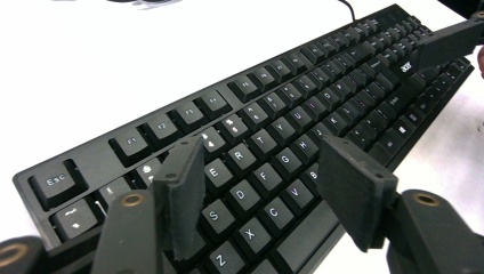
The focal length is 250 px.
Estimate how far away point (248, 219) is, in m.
0.13
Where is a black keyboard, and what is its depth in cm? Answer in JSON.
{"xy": [328, 88], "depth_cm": 20.0}
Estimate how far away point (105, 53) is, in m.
0.19
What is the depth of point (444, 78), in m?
0.26
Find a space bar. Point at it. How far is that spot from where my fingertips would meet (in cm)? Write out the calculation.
Where the fingertips would meet: pixel (263, 153), depth ≈ 11.4 cm
Space bar: pixel (295, 251), depth ≈ 13.1 cm
Forward = object depth - fingertip depth = 13.1 - 11.4 = 1.7 cm
Right of the fingertips ≈ 1.9 cm
Down from the fingertips ≈ 5.3 cm
Straight-line distance = sqrt(forward^2 + right^2 + down^2) = sqrt(1.7^2 + 1.9^2 + 5.3^2) = 5.9 cm
